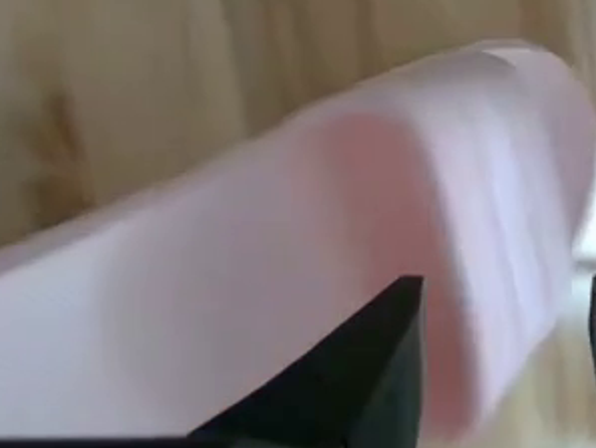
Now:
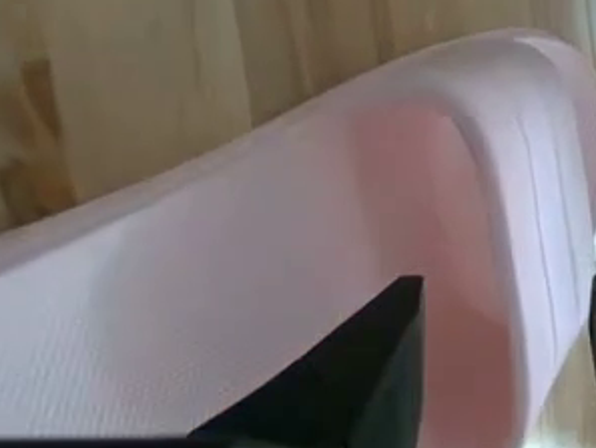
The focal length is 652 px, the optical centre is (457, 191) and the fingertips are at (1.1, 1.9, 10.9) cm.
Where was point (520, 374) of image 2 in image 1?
[474, 368]
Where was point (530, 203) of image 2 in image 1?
[485, 210]
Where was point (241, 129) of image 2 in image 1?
[225, 147]
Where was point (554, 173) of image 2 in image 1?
[516, 180]
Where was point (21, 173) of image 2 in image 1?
[45, 187]
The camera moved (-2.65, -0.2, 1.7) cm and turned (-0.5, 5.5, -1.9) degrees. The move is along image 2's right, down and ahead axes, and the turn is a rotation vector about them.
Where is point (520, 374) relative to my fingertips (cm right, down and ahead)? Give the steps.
In image 1: (474, 368)
Lens distortion: small
With the camera's turn undone = (474, 368) rotated by (0.5, -5.5, 1.9) degrees = (406, 362)
Shift in x = 406 - 520 = -114 px
Pixels from centre = 406 - 457 = -51 px
Depth = (focal length * move right - pixels from centre * move ahead) / shift = (652 * (-2.65) - (-51) * 1.7) / (-114) = (-1727.8 - (-86.7)) / (-114) = -1641.1 / (-114) = 14.4 cm
Right of the camera = (x - centre x) * depth / focal length = (520 - 457) * 14.4 / 652 = 1.4 cm
Down from the camera = (y - centre y) * depth / focal length = (374 - 191) * 14.4 / 652 = 4.0 cm
From the fingertips = (right, down, depth) - fingertips = (1.4, 4.0, 14.4) - (1.1, 1.9, 10.9) = (0.3, 2.1, 3.5) cm
Between the fingers? no
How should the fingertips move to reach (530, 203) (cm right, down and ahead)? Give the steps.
In image 1: (485, 210)
Lens distortion: small
With the camera's turn undone = (485, 210) rotated by (0.5, -5.5, 1.9) degrees = (422, 204)
Shift in x = 422 - 530 = -108 px
Pixels from centre = 422 - 457 = -35 px
Depth = (focal length * move right - pixels from centre * move ahead) / shift = (652 * (-2.65) - (-35) * 1.7) / (-108) = (-1727.8 - (-59.5)) / (-108) = -1668.3 / (-108) = 15.4 cm
Right of the camera = (x - centre x) * depth / focal length = (530 - 457) * 15.4 / 652 = 1.7 cm
Down from the camera = (y - centre y) * depth / focal length = (203 - 191) * 15.4 / 652 = 0.3 cm
From the fingertips = (right, down, depth) - fingertips = (1.7, 0.3, 15.4) - (1.1, 1.9, 10.9) = (0.6, -1.6, 4.5) cm
Between the fingers? no
